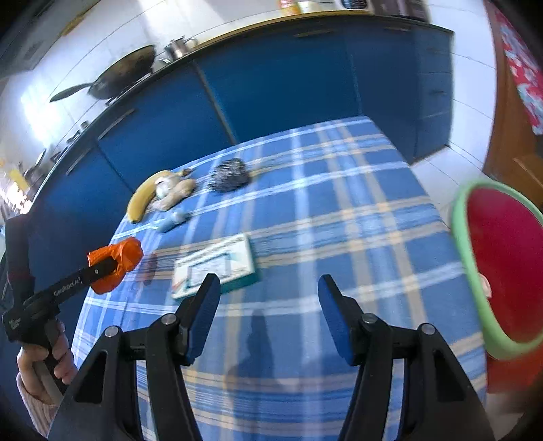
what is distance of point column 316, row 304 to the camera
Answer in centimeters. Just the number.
15.6

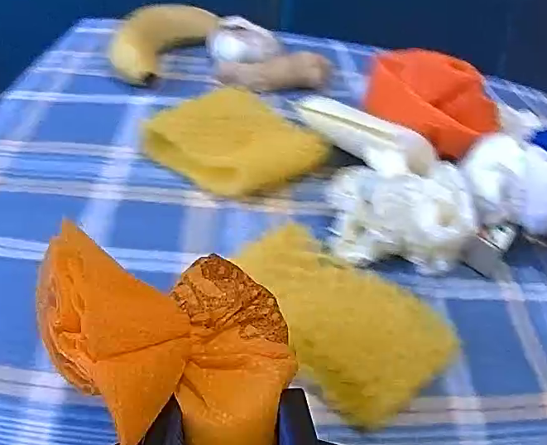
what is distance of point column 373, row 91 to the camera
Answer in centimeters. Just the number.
29.3

